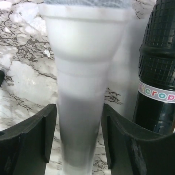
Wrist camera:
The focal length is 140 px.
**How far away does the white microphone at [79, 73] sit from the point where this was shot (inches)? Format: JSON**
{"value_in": 4.9}

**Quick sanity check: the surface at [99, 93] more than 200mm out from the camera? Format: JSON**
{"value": false}

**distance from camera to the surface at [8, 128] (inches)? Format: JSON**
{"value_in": 3.3}

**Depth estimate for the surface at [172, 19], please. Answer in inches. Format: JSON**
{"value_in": 3.5}

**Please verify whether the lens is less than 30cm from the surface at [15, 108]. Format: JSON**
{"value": true}

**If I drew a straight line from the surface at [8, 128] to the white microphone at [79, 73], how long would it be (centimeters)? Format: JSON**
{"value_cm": 6.8}

